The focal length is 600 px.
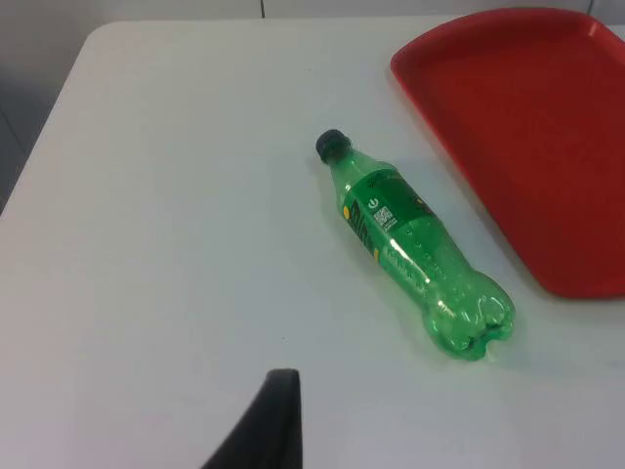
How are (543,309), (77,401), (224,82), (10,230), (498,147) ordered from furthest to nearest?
(224,82), (498,147), (10,230), (543,309), (77,401)

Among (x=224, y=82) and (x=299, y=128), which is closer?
(x=299, y=128)

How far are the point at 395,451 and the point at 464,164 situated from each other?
0.28 m

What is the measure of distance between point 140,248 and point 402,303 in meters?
0.23

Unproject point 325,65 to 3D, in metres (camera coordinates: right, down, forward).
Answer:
(0.011, -0.201, 0.674)

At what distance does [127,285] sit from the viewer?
0.48m

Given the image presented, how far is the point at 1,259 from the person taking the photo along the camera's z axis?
19.92 inches

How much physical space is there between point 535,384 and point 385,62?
0.40 meters

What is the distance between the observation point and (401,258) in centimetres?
44.1

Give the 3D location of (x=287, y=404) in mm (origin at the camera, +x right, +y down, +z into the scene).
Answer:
(-5, 26, 99)

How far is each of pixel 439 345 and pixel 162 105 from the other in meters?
0.39

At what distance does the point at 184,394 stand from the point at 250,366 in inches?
1.95

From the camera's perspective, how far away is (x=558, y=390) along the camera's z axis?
0.42m

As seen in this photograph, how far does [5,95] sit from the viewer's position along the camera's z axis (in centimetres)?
83.0

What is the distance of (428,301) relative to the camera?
0.43 m

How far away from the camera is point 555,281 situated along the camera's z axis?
467 millimetres

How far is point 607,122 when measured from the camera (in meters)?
0.59

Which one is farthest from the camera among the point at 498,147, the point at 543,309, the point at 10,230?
the point at 498,147

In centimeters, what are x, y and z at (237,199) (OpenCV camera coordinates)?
(-7.1, -4.1, 54.3)

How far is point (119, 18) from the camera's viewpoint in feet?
2.44

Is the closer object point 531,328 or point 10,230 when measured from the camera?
point 531,328

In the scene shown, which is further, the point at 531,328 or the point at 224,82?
the point at 224,82

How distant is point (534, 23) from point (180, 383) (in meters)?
0.54
